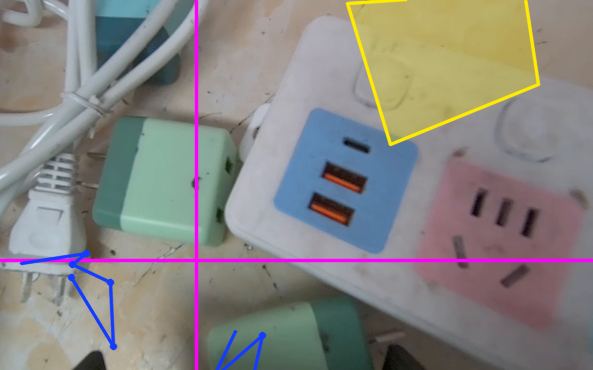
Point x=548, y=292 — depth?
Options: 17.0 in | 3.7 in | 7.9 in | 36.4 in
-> 3.7 in
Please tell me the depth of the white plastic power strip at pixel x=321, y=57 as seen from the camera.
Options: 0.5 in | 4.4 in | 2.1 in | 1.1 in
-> 4.4 in
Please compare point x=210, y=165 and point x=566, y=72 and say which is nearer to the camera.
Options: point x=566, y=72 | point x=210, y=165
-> point x=210, y=165
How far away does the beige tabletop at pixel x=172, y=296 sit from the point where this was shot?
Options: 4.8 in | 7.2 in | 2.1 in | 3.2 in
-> 4.8 in
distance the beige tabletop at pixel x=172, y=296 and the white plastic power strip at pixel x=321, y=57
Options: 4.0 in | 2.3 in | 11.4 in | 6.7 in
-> 4.0 in
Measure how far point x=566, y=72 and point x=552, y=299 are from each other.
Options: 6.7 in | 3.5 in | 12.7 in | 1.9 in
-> 3.5 in
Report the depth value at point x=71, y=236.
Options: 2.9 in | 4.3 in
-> 4.3 in
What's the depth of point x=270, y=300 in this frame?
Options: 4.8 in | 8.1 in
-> 4.8 in
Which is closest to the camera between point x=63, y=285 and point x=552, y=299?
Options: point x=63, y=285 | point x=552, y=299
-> point x=552, y=299
